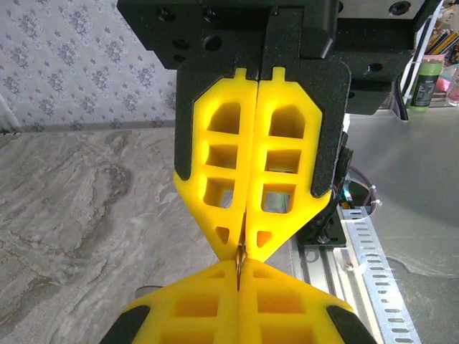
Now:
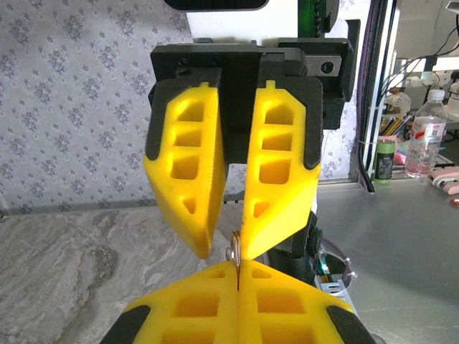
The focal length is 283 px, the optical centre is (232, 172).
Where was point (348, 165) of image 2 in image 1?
hidden
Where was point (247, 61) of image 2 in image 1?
moved
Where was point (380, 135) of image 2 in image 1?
[426, 53]
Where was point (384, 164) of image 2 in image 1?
[424, 88]
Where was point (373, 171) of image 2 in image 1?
[410, 97]
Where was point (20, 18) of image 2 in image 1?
out of view
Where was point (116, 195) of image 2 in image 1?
[128, 115]
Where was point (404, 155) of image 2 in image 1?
[447, 81]
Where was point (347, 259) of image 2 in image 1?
[372, 186]
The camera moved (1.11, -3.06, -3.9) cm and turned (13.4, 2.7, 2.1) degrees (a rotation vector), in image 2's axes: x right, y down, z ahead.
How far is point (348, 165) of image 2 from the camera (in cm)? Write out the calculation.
Match in image 1: hidden, so can't triangulate
Depth ≈ 76.0 cm
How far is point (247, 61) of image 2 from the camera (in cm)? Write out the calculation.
Match in image 1: it moved, so can't triangulate
Depth ≈ 12.5 cm
